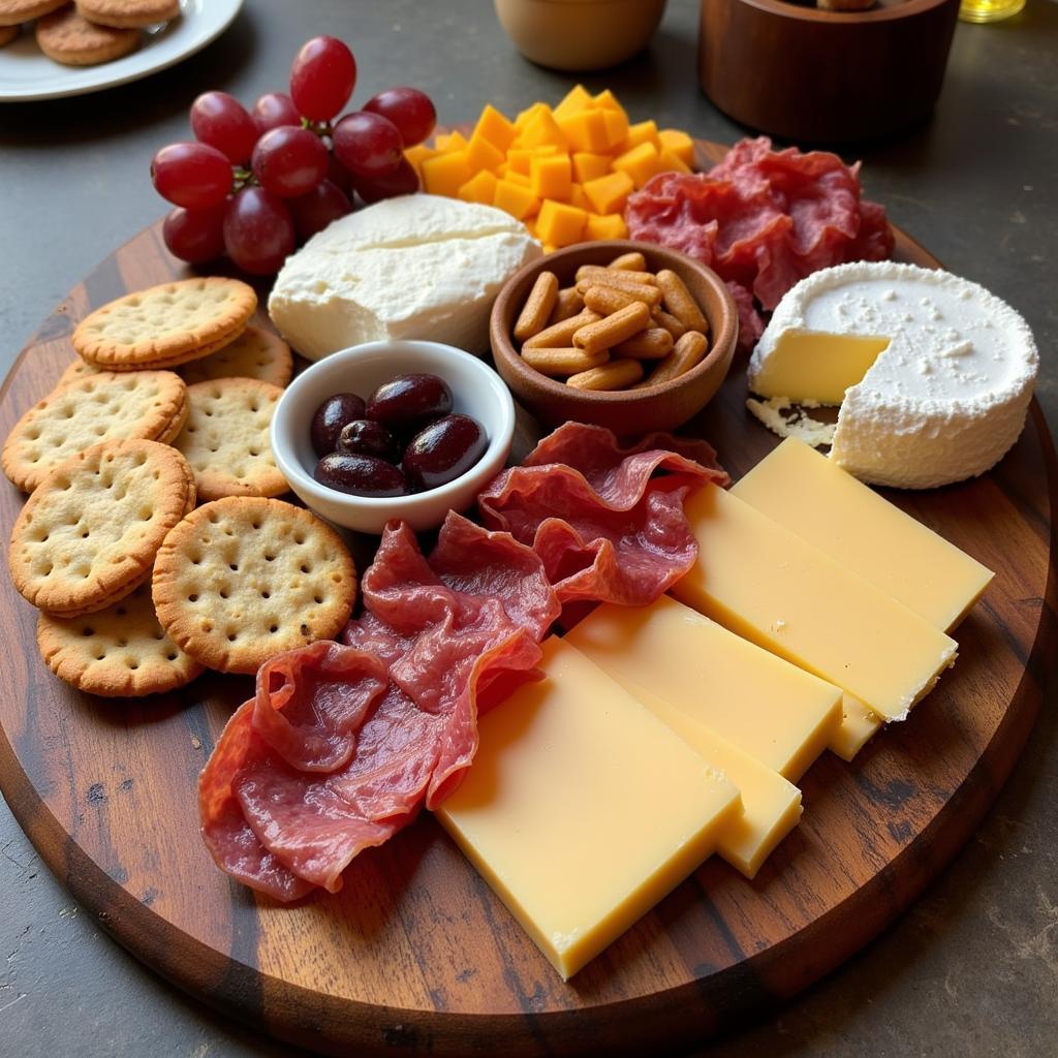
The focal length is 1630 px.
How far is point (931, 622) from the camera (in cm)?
54.0
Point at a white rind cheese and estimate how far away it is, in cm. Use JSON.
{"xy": [914, 373], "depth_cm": 58.6}
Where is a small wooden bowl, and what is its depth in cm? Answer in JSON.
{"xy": [618, 402], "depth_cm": 57.7}
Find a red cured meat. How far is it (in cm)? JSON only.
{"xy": [603, 512], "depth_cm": 57.3}
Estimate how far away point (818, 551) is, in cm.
55.2
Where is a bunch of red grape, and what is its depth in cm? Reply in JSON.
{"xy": [285, 162], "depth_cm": 64.7}
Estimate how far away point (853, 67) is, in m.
0.713
